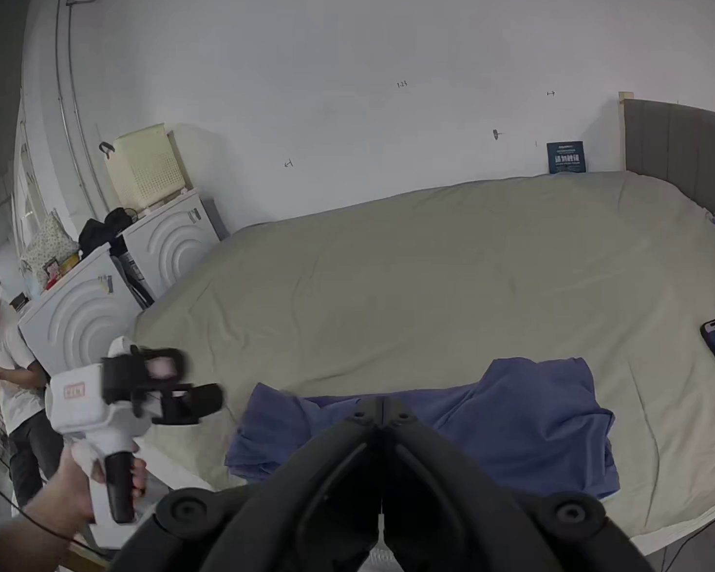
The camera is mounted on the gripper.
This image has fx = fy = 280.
Q: the depth at the point at [398, 200]? In cm, please. A rough figure will do. Digits only.
A: 105
Q: If I'm looking through this camera, how far away is the point at [586, 128]? In cm, please. A rough figure will do. Digits only.
A: 75
Q: What's the camera's distance to the point at [337, 117]? In cm, please. A rough figure will do. Digits only.
A: 109
Q: Can you measure the point at [332, 280] to the point at [586, 128]? In cm, please. A rough figure will do. Digits only.
A: 120
Q: What is the distance between the camera and the point at [361, 345]? In cm, please. A rough figure will do. Digits only.
A: 44
Q: In three-dimensional space, how far apart are the point at [275, 118] and the point at [380, 159]? In cm, please. A rough figure will do. Digits only.
A: 57
Q: Tell me: the point at [332, 280] or the point at [275, 118], which is nearer the camera?
A: point at [332, 280]
Q: How much is the distance from the point at [361, 345] to the point at [337, 117]? In cm, please. A rough figure will do. Digits only.
A: 107
